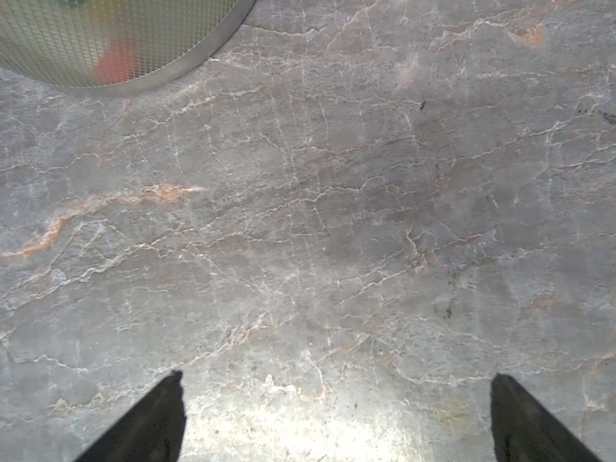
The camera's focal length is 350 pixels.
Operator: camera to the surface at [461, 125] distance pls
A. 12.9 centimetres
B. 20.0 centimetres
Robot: B
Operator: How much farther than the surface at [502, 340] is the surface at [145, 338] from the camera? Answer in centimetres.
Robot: 3.2 centimetres.
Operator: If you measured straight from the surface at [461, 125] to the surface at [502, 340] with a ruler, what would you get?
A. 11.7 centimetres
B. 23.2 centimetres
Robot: A
